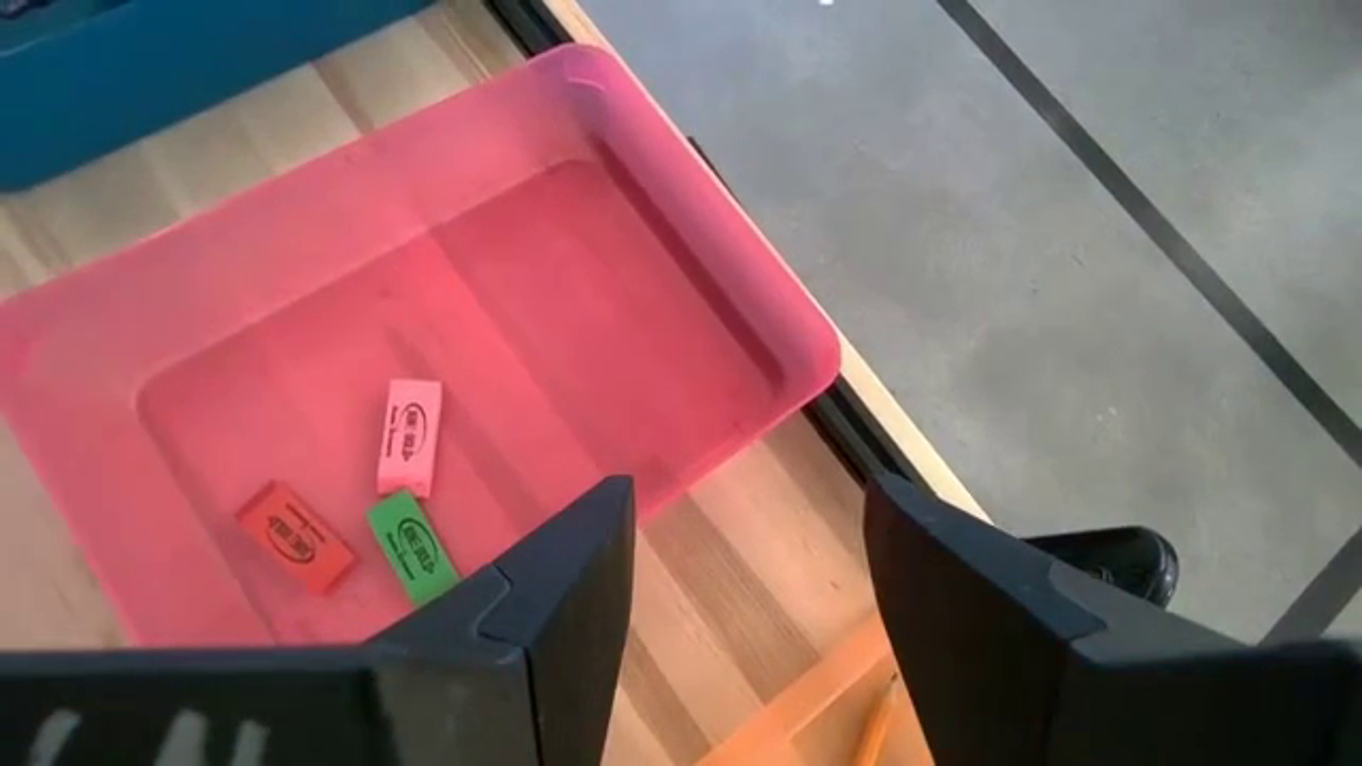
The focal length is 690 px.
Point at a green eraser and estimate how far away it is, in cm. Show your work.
Pixel: (405, 530)
Edge pixels: (388, 560), (434, 535)
Apparent size = √((434 − 388)² + (560 − 535)²) = 52 px
Physical size ≈ 2.1 cm
Distance = focal length × physical size ÷ apparent size = 690 × 2.1 ÷ 52 = 27.9 cm
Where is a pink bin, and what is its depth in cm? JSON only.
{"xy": [513, 254], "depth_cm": 33.5}
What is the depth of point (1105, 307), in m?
1.453
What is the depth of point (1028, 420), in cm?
134.3
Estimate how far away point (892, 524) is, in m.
0.094
